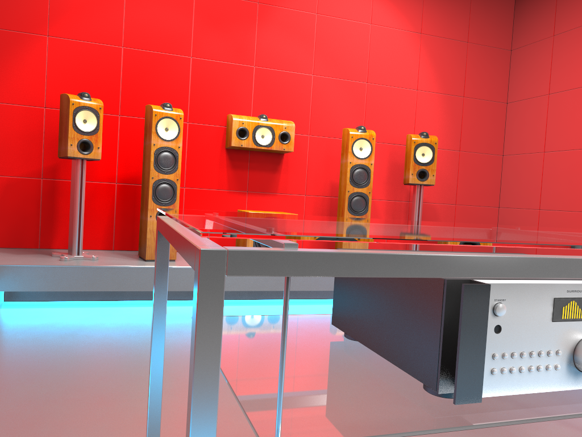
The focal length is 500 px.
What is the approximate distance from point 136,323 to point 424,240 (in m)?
2.45

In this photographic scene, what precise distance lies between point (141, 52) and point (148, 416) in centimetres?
332

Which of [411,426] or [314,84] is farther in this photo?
[314,84]

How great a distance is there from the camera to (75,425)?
152cm

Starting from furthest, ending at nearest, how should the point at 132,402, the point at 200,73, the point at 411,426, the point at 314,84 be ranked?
the point at 314,84 > the point at 200,73 > the point at 132,402 > the point at 411,426

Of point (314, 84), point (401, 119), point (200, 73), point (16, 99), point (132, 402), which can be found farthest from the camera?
point (401, 119)

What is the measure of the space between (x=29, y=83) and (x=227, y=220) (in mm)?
3470

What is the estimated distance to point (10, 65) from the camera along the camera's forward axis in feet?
11.4

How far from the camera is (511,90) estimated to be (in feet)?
15.7

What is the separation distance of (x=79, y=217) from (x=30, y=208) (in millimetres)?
588

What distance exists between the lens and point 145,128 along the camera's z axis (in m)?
3.43

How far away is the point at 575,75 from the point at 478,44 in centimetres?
93

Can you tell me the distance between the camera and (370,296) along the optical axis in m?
0.80

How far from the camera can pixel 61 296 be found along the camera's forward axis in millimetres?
3118

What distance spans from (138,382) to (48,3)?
2.90m

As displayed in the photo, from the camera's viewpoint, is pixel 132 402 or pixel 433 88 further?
pixel 433 88

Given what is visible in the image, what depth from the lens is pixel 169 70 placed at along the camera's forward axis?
381 cm

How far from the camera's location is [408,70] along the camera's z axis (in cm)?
447

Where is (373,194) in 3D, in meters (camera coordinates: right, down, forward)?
(0.72, -0.21, 4.43)

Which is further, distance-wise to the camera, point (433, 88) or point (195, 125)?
point (433, 88)

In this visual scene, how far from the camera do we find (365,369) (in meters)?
0.74

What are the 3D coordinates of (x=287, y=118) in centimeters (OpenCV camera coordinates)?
(-3, -82, 413)

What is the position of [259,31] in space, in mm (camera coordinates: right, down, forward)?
(-252, -1489, 4019)
